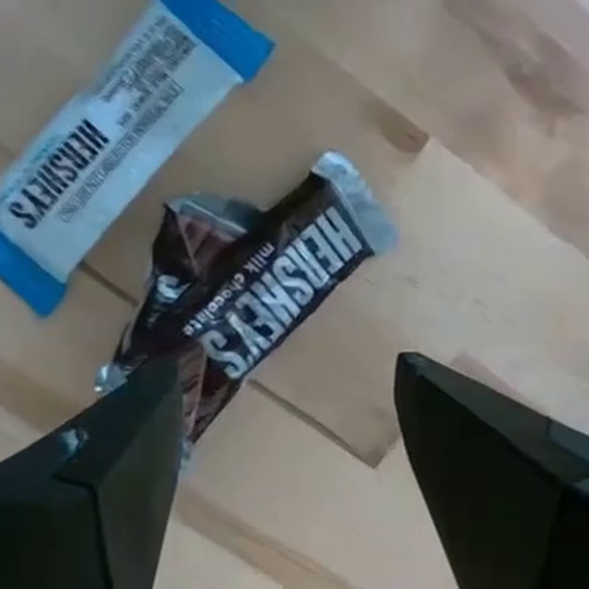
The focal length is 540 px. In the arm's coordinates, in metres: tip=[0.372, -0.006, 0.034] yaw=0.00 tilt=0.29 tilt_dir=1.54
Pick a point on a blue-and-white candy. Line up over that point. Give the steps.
Blue-and-white candy: pixel (108, 151)
Going straight down, the gripper lands at: (290, 345)
Offset right in the picture ≈ -0.047 m
Offset up in the picture ≈ 0.051 m
Picture right, in the arm's axes = (cos(yaw), sin(yaw)) = (cos(0.00), sin(0.00)) = (1.000, 0.000)
Picture up, in the arm's axes = (-sin(yaw), cos(yaw)) = (0.000, 1.000)
Move = offset right × picture right + offset up × picture up = -0.047 × (1.000, 0.000) + 0.051 × (0.000, 1.000) = (-0.047, 0.051) m
New position = tip + move = (0.372, -0.006) + (-0.047, 0.051) = (0.325, 0.045) m
Length of the move = √((-0.047)² + 0.051²) = 0.069 m
Lined up before moving (within 0.02 m)? 0.069 ≥ 0.02, so no
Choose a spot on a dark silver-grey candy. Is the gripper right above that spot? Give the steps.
Dark silver-grey candy: pixel (256, 298)
Going straight down, the gripper lands at: (290, 345)
Offset right in the picture ≈ -0.010 m
Offset up in the picture ≈ 0.014 m
Picture right, in the arm's axes = (cos(yaw), sin(yaw)) = (cos(0.00), sin(0.00)) = (1.000, 0.000)
Picture up, in the arm's axes = (-sin(yaw), cos(yaw)) = (0.000, 1.000)
Move = offset right × picture right + offset up × picture up = -0.010 × (1.000, 0.000) + 0.014 × (0.000, 1.000) = (-0.010, 0.014) m
New position = tip + move = (0.372, -0.006) + (-0.010, 0.014) = (0.362, 0.008) m
Length of the move = √((-0.010)² + 0.014²) = 0.017 m
Lined up (within 0.02 m)? 0.017 < 0.02, so yes
